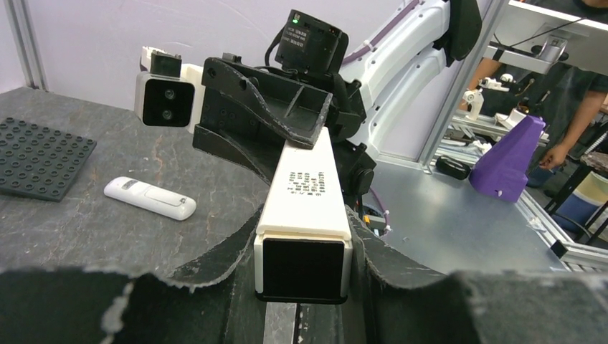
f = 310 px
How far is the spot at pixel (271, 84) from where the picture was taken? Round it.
9 inches
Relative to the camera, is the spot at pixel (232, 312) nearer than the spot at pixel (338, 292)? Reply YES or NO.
YES
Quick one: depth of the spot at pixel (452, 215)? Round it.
26 inches
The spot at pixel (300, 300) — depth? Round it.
4 inches
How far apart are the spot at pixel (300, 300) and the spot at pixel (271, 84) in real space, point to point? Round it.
7 inches
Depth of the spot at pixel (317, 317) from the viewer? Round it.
15 inches
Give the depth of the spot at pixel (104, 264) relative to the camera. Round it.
15 inches
